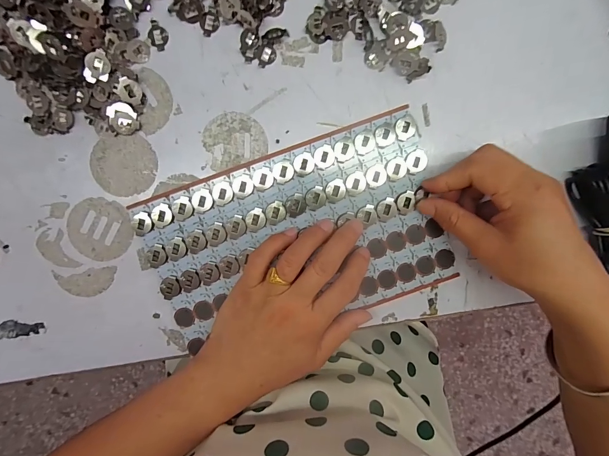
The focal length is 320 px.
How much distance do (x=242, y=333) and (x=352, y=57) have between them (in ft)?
0.79

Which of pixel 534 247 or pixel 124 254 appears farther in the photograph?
pixel 124 254

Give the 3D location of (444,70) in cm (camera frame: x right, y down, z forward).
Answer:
(11.7, -13.2, 26.6)

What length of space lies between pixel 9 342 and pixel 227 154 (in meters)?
0.26

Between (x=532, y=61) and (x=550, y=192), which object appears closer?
(x=550, y=192)

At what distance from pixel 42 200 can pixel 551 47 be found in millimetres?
447

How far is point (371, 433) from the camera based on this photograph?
219 millimetres

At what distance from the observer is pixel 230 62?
0.26 meters

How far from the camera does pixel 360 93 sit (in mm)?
267

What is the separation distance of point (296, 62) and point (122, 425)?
1.079 ft

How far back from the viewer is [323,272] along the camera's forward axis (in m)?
0.24

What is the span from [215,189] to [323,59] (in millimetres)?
140

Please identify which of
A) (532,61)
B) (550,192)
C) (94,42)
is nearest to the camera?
(550,192)

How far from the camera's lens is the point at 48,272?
27.2 centimetres

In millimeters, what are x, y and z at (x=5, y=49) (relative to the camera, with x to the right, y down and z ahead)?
(-233, -139, 246)

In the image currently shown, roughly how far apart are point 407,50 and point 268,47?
0.373 ft

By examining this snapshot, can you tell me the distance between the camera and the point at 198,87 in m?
0.26

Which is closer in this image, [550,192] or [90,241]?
[550,192]

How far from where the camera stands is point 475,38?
0.870 ft

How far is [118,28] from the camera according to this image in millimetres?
246

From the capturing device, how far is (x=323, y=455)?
20.3 centimetres

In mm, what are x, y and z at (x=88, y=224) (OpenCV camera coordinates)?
(-184, -3, 269)

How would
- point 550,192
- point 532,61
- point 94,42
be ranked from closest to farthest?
point 550,192, point 94,42, point 532,61
